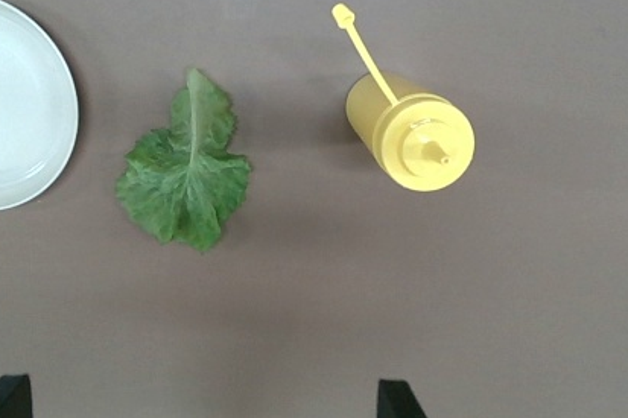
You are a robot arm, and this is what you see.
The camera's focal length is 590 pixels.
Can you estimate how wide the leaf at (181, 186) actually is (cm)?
10.9cm
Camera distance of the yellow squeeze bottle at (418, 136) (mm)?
375mm
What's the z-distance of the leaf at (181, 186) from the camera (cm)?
54.8cm
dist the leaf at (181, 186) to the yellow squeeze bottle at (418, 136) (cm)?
24.5cm
